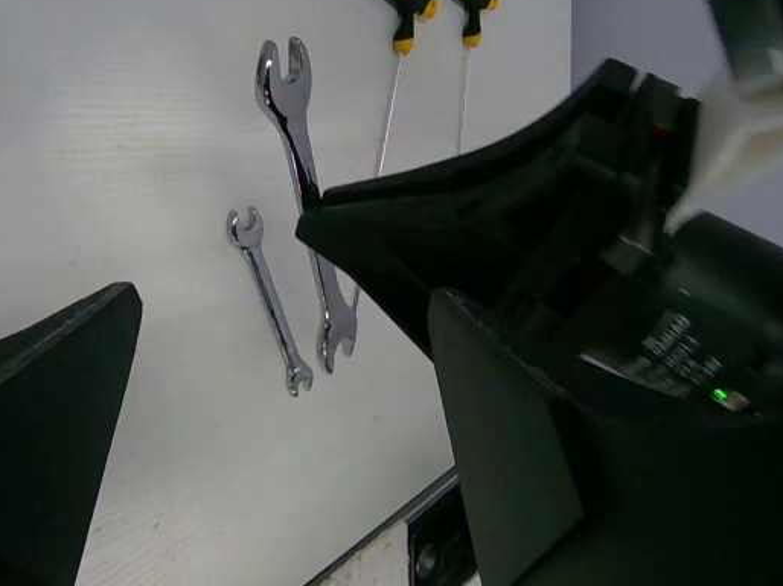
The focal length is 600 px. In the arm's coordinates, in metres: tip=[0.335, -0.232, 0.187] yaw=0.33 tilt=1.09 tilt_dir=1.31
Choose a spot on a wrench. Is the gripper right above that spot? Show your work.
Wrench: at (246, 239)
Spot straight below the gripper: (20, 253)
Gap right in the picture ~ 0.127 m
Gap up in the picture ~ 0.000 m
Picture right, in the arm's axes = (cos(yaw), sin(yaw)) = (cos(0.33), sin(0.33)) = (0.946, 0.324)
Picture up, in the arm's axes = (-sin(yaw), cos(yaw)) = (-0.324, 0.946)
Move = gap right * picture right + gap up * picture up = 0.127 * (0.946, 0.324) + 0.000 * (-0.324, 0.946) = (0.120, 0.041) m
New position = tip + move = (0.335, -0.232) + (0.120, 0.041) = (0.455, -0.191) m
Distance to move = sqrt(0.120**2 + 0.041**2) = 0.127 m
Lined up (within 0.02 m)? 0.127 >= 0.02, so no
